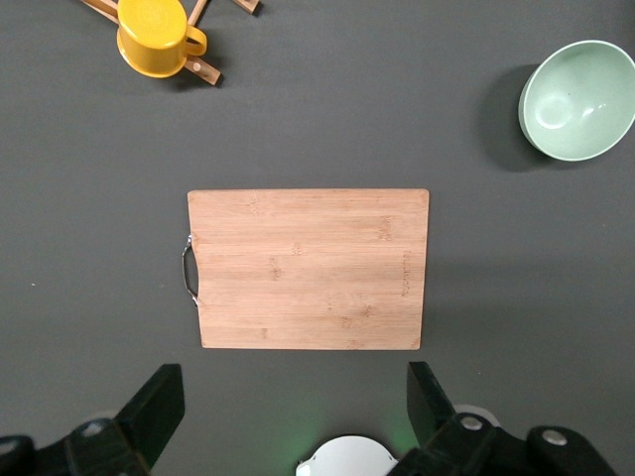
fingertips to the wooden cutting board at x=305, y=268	15.3 inches
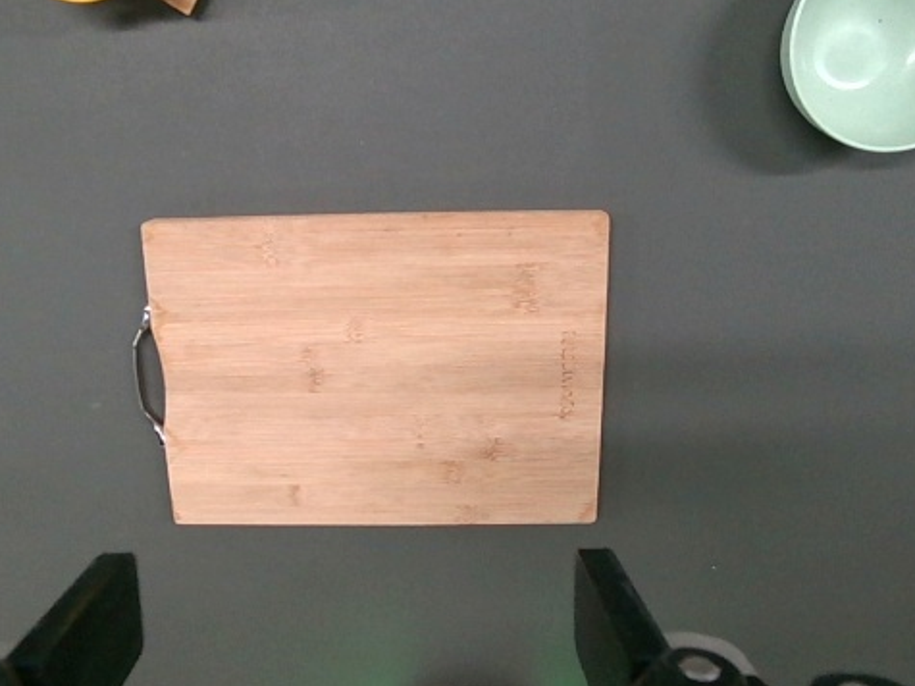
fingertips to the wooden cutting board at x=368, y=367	15.3 inches
